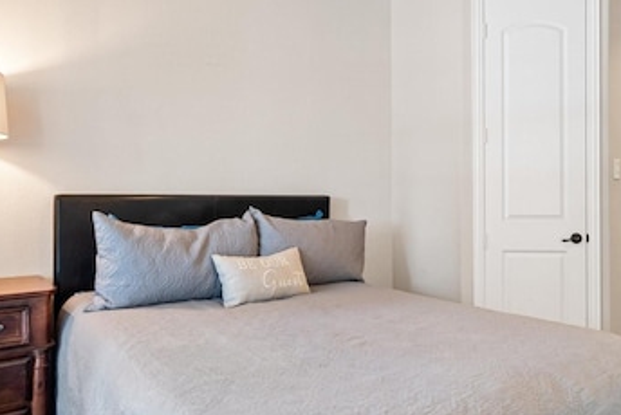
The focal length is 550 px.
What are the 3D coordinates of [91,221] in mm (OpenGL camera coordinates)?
(-1021, -61, -2609)

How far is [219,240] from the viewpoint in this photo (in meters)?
2.51

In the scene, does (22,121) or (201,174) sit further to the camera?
(201,174)

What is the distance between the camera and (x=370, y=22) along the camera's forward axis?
12.1 ft

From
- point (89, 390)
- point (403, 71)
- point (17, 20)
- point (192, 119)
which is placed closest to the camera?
point (89, 390)

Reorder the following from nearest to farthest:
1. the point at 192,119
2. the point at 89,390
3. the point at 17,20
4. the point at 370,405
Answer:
the point at 370,405, the point at 89,390, the point at 17,20, the point at 192,119

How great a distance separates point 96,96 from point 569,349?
2330mm

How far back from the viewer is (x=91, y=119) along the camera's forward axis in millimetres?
2691

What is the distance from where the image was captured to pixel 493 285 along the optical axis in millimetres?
3278

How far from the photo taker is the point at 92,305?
7.36ft

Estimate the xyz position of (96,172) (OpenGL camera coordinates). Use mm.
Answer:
(-1033, 173, -2700)

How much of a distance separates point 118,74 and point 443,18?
198 centimetres

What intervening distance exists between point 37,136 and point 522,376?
7.45 feet

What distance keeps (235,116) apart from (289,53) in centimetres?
56

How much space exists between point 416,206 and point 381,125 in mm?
617

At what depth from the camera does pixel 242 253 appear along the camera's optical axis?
2.54m

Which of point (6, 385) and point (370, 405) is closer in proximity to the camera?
point (370, 405)

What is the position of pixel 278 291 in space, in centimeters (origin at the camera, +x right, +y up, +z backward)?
(-13, -37, -241)

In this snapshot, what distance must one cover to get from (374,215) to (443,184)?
531mm

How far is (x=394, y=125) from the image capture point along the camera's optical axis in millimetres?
3784

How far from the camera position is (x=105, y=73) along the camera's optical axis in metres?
2.73

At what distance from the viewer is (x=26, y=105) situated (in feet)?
8.30

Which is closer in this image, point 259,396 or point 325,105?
point 259,396
